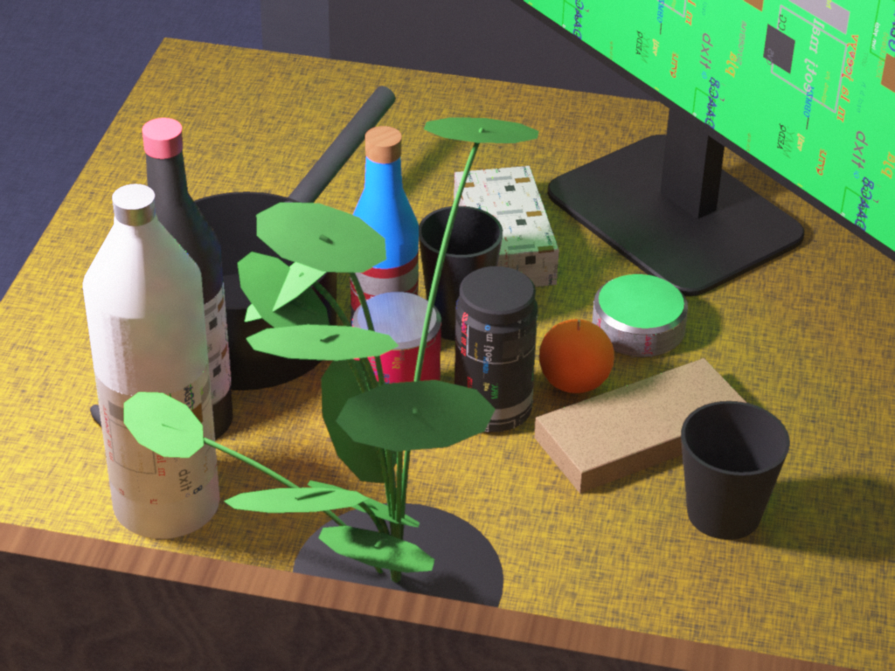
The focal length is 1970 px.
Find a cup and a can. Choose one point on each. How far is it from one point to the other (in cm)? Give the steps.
Cup: pixel (731, 449), depth ≈ 162.7 cm
Can: pixel (641, 314), depth ≈ 176.9 cm
Difference in the image plane ≈ 12.8 cm
Depth difference = 176.9 − 162.7 = 14.2 cm
Total distance = √(difference in the image plane² + depth difference²) = √(12.8² + 14.2²) = 19.1 cm
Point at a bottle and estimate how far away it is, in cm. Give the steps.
Location: (152, 357)
Edge pixels: (94, 366), (207, 356)
Size in pixels = √((207 − 94)² + (366 − 356)²) = 113 px
Physical size ≈ 8.6 cm
Distance = focal length × physical size ÷ size in pixels = 1970 × 8.6 ÷ 113 = 149.9 cm
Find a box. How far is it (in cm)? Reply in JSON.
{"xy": [516, 218], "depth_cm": 186.2}
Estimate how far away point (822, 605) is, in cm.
155.2
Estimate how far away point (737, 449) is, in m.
1.625
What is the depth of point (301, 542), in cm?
159.6
